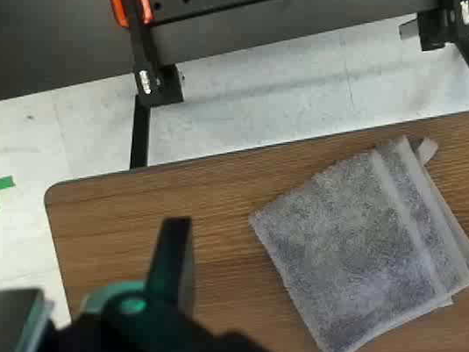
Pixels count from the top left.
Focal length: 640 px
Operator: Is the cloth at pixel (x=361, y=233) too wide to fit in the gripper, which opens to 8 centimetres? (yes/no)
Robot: yes
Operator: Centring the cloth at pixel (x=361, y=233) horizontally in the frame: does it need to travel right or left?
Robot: left
